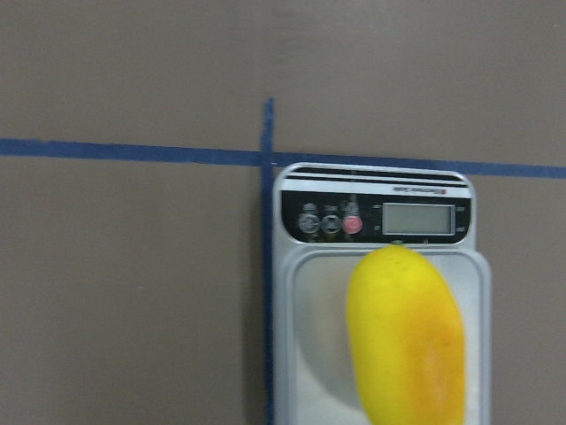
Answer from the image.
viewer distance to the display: 28.6 cm
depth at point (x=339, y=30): 28.7 cm
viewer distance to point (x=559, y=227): 34.1 cm
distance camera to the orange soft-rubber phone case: not visible
